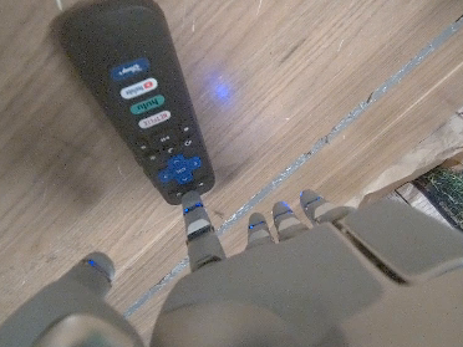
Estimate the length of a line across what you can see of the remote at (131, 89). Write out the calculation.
True size: about 11.7 cm
Edge pixels: (104, 1), (167, 201)
Size in the image = sqrt((167 - 104)^2 + (201 - 1)^2) = 210 px
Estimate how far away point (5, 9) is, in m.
0.101
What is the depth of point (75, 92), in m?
0.133
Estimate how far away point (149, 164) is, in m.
0.165
